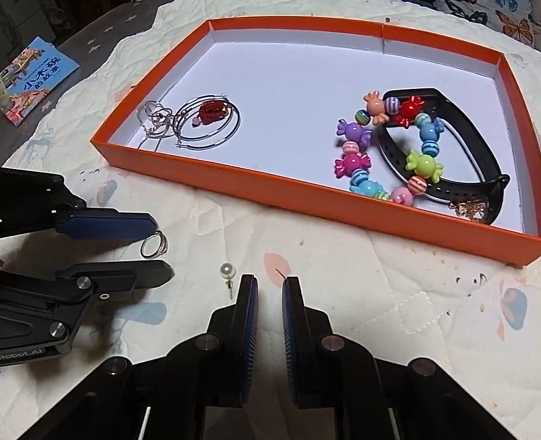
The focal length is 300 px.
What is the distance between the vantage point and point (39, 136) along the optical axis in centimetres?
24.7

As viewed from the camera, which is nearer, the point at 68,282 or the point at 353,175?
the point at 68,282

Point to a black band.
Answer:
(466, 141)

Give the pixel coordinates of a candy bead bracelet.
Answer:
[388, 151]

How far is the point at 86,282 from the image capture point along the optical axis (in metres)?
0.11

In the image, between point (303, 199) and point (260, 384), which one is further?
point (303, 199)

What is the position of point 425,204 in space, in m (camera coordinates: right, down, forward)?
(0.086, -0.008, 0.149)

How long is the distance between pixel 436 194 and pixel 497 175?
0.04m

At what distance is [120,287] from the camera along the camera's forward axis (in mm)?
128

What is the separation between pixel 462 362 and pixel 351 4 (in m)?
0.38

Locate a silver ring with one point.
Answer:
(153, 245)

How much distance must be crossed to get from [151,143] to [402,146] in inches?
7.16

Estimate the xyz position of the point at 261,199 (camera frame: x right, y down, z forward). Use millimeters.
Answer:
(-5, -11, 162)

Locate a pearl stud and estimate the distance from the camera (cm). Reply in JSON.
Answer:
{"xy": [228, 272], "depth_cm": 15.0}

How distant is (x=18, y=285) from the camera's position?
0.09 m

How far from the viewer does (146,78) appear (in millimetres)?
220

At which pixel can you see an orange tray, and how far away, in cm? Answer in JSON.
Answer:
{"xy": [315, 194], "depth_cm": 13.8}

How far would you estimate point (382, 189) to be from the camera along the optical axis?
0.15 m

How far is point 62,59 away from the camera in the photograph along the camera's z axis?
13.48 inches

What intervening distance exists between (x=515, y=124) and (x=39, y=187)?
31.4 cm

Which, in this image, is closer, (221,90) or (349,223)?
(349,223)

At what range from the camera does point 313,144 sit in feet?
0.60
